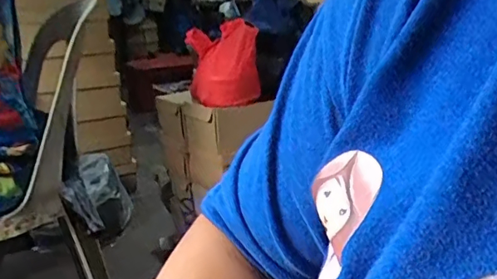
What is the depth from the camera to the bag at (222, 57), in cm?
115.8
